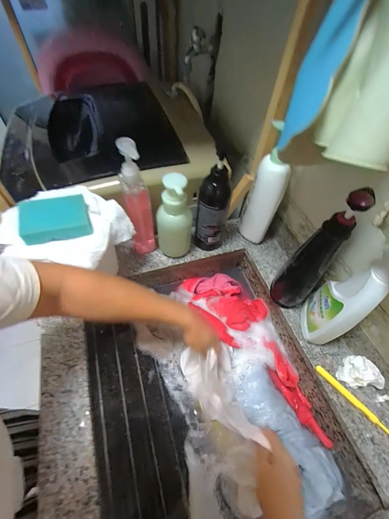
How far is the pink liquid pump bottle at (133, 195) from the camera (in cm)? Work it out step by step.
Edges: (123, 137), (148, 253)
Real span ≈ 23.9 cm
Span in pixels = sqrt((148 - 123)^2 + (253 - 137)^2) = 119 px
Focal length ≈ 230 px
Depth = focal length * real span / span in pixels = 230 * 23.9 / 119 = 46.2 cm
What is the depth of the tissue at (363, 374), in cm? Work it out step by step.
Edges: (335, 374), (384, 377)
Real span ≈ 8.8 cm
Span in pixels = sqrt((384 - 335)^2 + (377 - 374)^2) = 49 px
Depth = focal length * real span / span in pixels = 230 * 8.8 / 49 = 41.3 cm
